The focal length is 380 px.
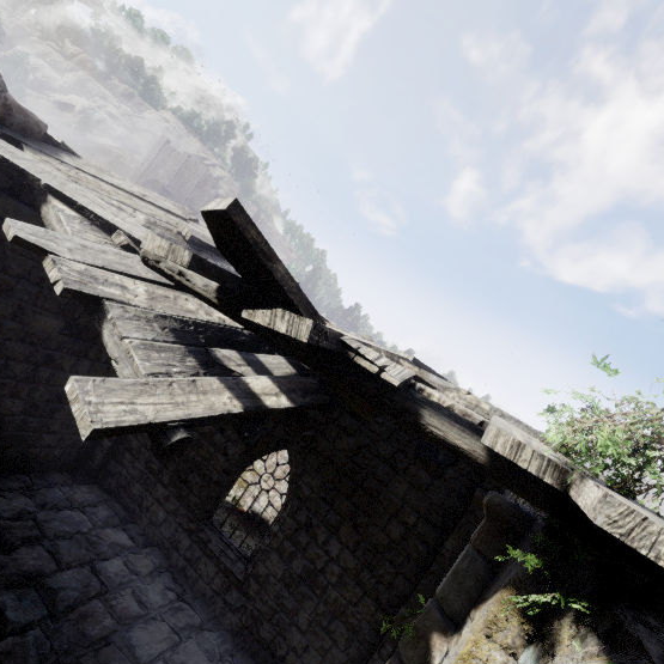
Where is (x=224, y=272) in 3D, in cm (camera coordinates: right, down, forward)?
(-92, -51, 336)

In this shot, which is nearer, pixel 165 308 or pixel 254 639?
pixel 165 308

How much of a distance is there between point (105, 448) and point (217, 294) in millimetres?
9184

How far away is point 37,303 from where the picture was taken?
7.79 meters

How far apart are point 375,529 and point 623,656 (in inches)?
273

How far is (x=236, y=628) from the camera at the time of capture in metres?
8.78

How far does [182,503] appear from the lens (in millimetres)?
10089

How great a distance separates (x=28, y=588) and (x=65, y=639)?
1214 mm

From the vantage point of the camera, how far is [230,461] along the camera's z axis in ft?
32.6

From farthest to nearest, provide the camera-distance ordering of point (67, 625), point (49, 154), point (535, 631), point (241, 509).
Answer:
point (241, 509)
point (67, 625)
point (49, 154)
point (535, 631)

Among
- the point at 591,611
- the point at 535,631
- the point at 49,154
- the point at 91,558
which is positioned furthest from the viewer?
the point at 91,558

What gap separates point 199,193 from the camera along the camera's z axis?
7330 cm

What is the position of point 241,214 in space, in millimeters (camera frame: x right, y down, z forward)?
(-681, -883, 2972)

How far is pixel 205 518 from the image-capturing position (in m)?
10.0

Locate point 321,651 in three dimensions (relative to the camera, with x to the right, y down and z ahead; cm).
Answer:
(-22, 696, 810)

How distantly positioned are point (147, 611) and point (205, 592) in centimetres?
150

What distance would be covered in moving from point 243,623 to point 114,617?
9.25 feet

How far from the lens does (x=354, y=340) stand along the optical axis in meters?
2.99

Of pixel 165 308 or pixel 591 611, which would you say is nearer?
pixel 591 611

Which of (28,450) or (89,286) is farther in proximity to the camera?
(28,450)

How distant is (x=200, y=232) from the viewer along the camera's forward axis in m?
8.07

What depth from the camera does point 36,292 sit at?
7652 millimetres

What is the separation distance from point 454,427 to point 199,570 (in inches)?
368
